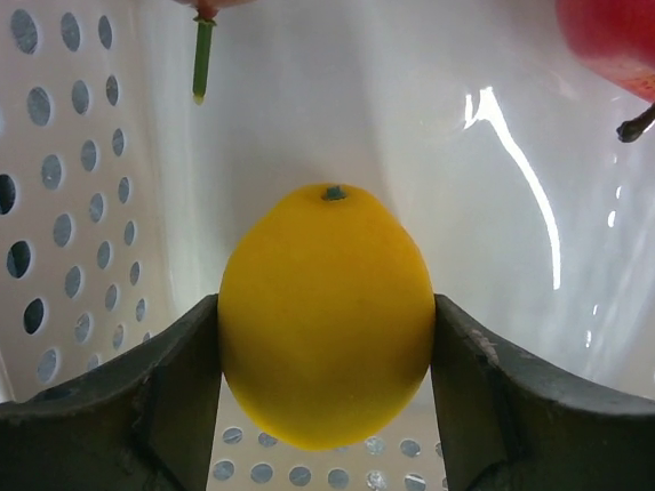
Query: Give the 3D distance separating the spot at (262, 69) and the spot at (536, 210).
Result: 10.5 cm
Query: depth check: the spot at (134, 65) beyond the spot at (536, 210)?
Result: no
Query: The spot at (289, 346) — depth?
Result: 11.2 cm
Query: Could you tell me how far apart the spot at (249, 102) and the spot at (134, 65) really are?
Result: 3.5 cm
